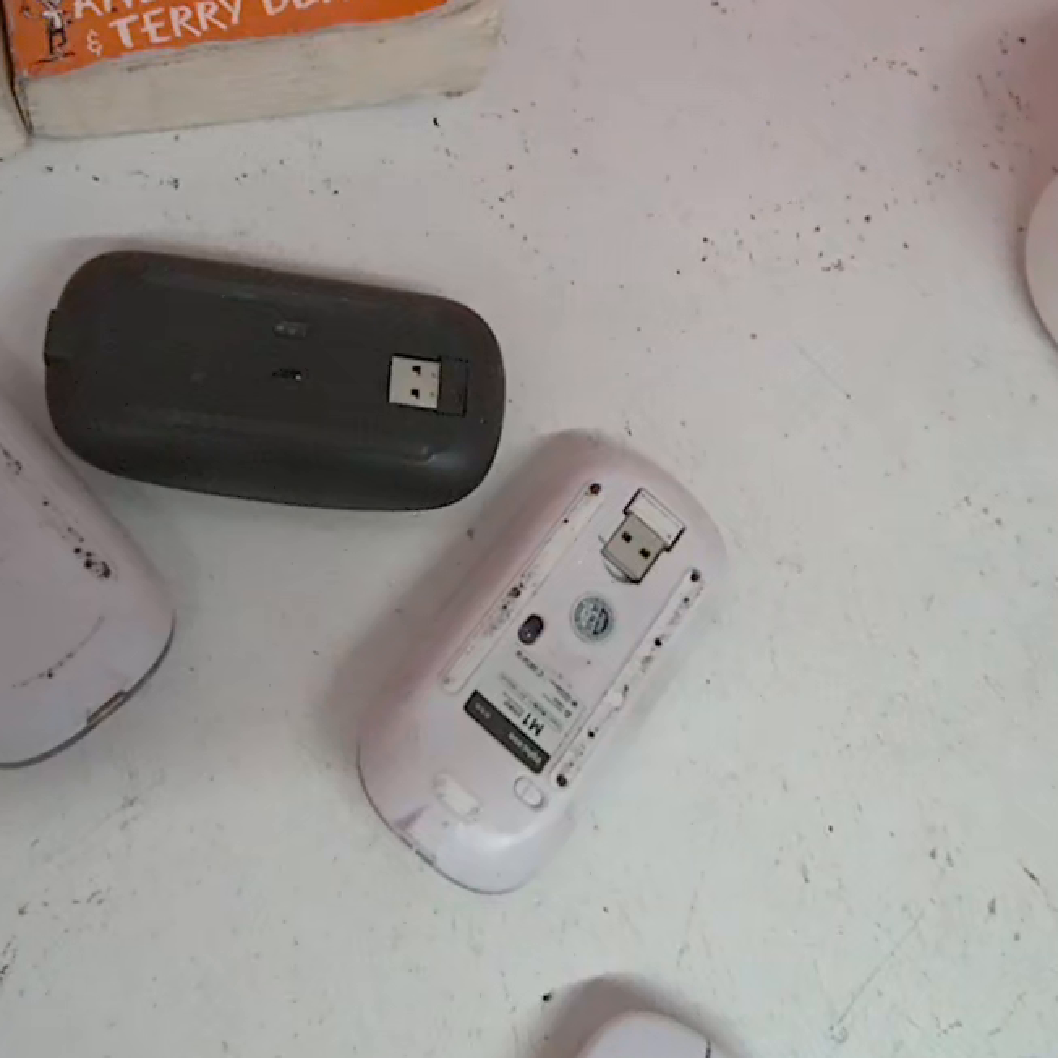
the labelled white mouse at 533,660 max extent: 11 cm.
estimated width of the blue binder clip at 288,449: Blue binder clip not found.
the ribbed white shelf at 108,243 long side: No ribbed white shelf in this image.
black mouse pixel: 271,383
